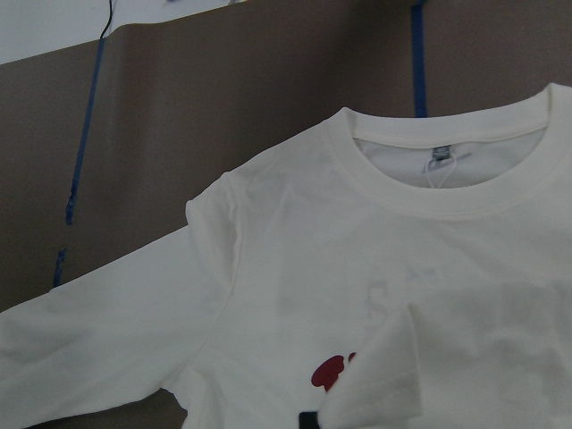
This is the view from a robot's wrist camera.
The z-distance from the camera to the point at <147, 321> is 16 inches.
From the lens, the point at <243, 150> is about 17 inches away.
The actual distance between the point at <233, 405> and the point at <147, 321> is close to 5 inches.
Looking through the camera, the point at <263, 110> is about 17 inches away.
